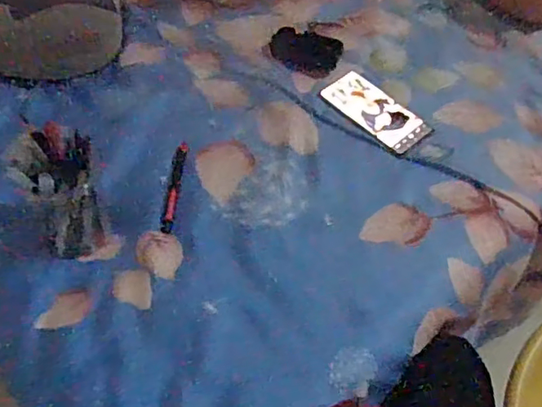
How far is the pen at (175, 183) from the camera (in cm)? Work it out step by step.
Opposite edges: (182, 144), (165, 234)
Actual size parallel to the image plane ≈ 11.7 cm
Size in pixels = sqrt((182 - 165)^2 + (234 - 144)^2) = 92 px
Focal length ≈ 560 px
Distance from the camera = focal length * actual size / size in pixels = 560 * 11.7 / 92 = 71.2 cm
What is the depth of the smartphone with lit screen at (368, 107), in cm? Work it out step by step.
Opposite edges: (334, 81), (418, 143)
Actual size parallel to the image plane ≈ 14.9 cm
Size in pixels = sqrt((418 - 334)^2 + (143 - 81)^2) = 104 px
Distance from the camera = focal length * actual size / size in pixels = 560 * 14.9 / 104 = 80.2 cm
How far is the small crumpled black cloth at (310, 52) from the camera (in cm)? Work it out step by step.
Opposite edges: (270, 40), (338, 62)
Actual size parallel to the image plane ≈ 11.2 cm
Size in pixels = sqrt((338 - 270)^2 + (62 - 40)^2) = 71 px
Distance from the camera = focal length * actual size / size in pixels = 560 * 11.2 / 71 = 88.3 cm
